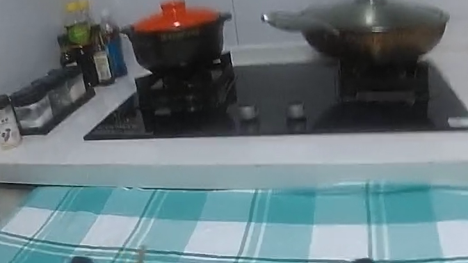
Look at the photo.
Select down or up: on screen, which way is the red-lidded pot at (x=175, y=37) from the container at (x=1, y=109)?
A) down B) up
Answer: B) up
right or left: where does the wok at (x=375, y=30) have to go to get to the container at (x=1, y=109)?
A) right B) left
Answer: B) left
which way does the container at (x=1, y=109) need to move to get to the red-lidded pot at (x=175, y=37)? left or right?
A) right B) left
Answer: A) right
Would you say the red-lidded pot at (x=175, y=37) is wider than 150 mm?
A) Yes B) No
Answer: A) Yes
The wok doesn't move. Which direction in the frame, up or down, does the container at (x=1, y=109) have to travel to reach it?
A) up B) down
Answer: A) up
